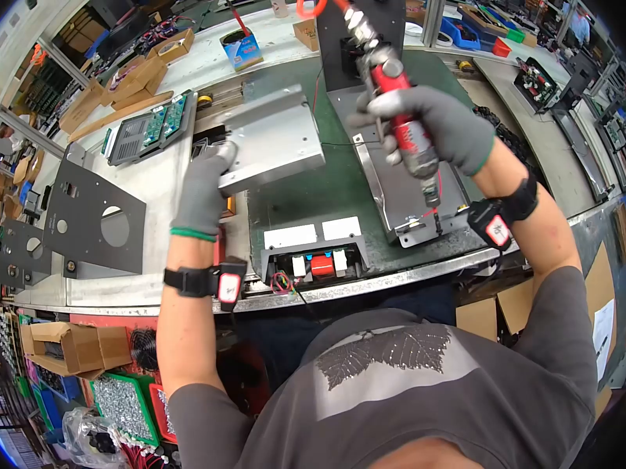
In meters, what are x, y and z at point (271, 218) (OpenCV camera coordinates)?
(-0.076, -0.029, 0.435)

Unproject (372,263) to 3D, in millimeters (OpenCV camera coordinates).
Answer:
(102, 50, 398)

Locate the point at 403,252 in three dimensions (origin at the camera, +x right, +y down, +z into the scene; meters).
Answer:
(0.157, 0.032, 0.396)

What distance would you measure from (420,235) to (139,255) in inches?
22.60

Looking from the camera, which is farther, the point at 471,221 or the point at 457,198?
the point at 457,198

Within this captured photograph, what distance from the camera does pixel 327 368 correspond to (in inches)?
9.76

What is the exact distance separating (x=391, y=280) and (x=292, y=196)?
0.763 ft

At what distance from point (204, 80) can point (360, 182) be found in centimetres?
59.9

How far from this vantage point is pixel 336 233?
301 millimetres

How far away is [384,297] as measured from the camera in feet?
1.775

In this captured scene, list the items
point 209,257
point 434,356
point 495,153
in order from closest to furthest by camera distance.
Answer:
point 495,153
point 434,356
point 209,257

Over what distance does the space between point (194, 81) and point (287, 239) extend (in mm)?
679

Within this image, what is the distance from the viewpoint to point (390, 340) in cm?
27.1

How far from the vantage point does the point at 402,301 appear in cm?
54.3

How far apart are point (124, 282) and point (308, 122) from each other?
0.549 metres

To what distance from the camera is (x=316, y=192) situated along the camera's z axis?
441mm

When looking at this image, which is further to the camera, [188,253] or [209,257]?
[209,257]

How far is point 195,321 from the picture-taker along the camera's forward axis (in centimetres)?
24.6

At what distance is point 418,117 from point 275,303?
0.349 metres

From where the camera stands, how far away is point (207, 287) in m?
0.268

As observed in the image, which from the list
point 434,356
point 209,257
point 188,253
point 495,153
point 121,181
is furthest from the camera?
point 121,181

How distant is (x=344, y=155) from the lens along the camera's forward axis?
0.449m
